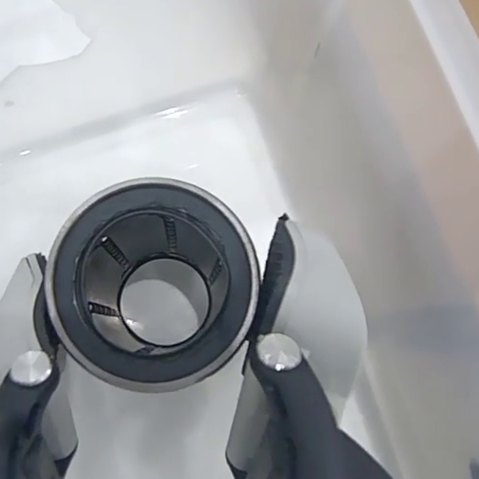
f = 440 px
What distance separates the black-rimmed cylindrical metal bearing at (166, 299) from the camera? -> 0.172 metres
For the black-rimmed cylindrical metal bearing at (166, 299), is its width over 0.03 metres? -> yes
